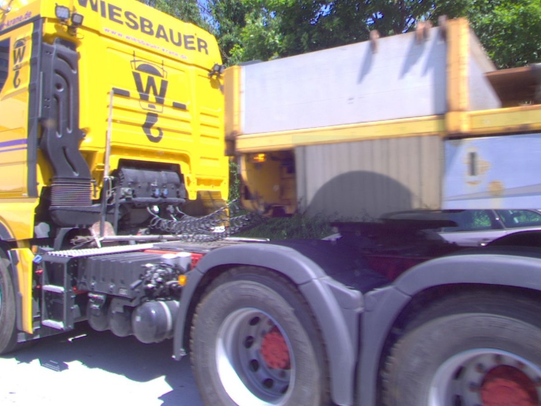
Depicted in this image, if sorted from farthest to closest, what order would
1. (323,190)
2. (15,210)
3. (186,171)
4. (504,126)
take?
(186,171), (15,210), (323,190), (504,126)

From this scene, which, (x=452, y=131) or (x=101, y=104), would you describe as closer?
(x=452, y=131)

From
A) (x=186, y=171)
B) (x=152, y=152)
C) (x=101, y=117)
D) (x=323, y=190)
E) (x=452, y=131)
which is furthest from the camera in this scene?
(x=186, y=171)

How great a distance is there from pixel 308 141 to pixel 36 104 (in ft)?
9.72

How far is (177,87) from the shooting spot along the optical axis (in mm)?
5418

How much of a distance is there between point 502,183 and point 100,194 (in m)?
4.06

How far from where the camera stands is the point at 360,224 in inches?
95.6

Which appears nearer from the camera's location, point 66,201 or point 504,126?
point 504,126

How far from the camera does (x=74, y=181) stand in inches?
175

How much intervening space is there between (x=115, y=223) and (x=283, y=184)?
7.86 ft

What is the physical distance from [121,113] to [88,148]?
529mm

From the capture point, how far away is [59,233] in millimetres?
4375

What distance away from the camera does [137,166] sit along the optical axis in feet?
17.4

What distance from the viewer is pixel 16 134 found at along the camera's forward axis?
4366 millimetres

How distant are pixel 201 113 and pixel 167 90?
1.81ft

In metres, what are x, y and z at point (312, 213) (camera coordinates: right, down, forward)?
(0.27, 0.07, 2.85)

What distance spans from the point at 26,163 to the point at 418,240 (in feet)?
11.6

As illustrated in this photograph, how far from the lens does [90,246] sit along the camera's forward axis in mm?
4400

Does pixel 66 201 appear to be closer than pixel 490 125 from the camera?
No

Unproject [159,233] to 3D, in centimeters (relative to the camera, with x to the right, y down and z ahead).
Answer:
(-129, 34, 543)

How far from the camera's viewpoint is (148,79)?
509cm

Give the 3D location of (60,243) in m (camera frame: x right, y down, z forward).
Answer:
(-1.94, 0.36, 4.40)

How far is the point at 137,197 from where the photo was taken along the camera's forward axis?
192 inches
